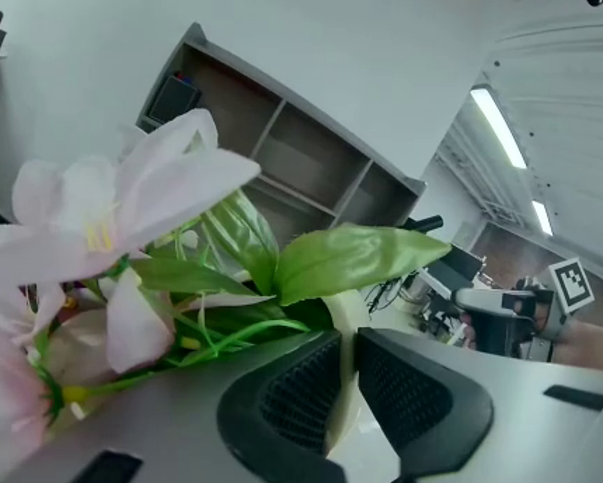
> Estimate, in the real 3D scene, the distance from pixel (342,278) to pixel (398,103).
approx. 867 millimeters
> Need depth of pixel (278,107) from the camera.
approx. 497 millimeters
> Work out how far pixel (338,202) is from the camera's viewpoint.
approx. 685 millimeters
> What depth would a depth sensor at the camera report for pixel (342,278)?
approx. 97 millimeters
